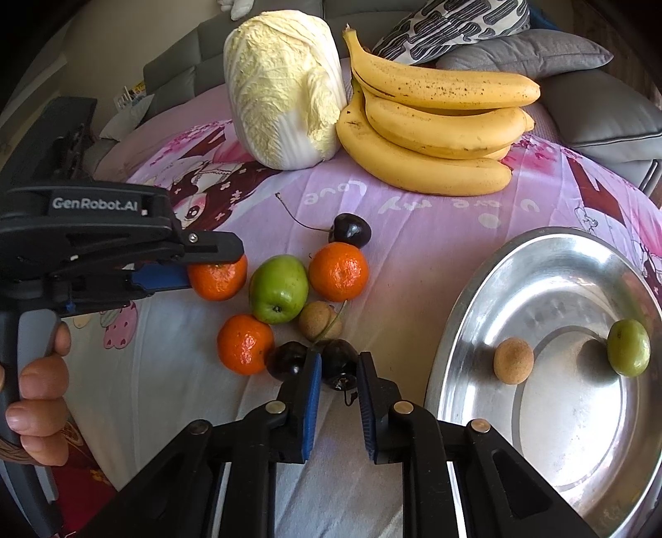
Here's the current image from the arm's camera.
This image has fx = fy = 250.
1. the green fruit at (279, 284), width
3.6 centimetres
2. For my depth test, please say which of the metal bowl and the small brown fruit at (513, 355) is the farther object.
the metal bowl
3. From the small brown fruit at (513, 355), how far is the green fruit at (279, 284)?
13.6 centimetres
